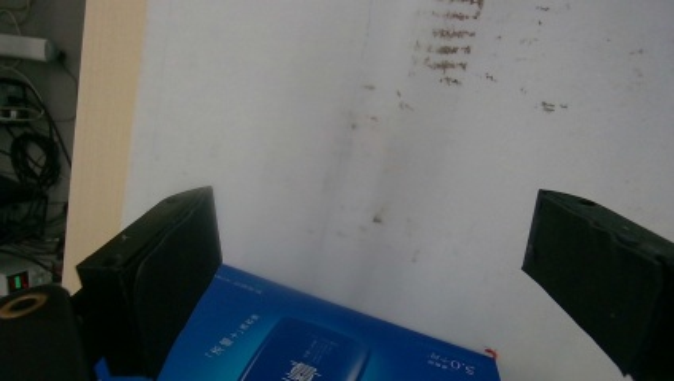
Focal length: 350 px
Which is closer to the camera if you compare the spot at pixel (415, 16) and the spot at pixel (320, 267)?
That's the spot at pixel (415, 16).

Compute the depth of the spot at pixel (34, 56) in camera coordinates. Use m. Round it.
Roughly 1.08m.

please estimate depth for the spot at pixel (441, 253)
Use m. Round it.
It's about 0.26m away.

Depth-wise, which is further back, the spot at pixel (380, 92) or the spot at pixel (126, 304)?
I think the spot at pixel (380, 92).

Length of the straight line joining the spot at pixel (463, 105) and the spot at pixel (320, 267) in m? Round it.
roughly 0.17m

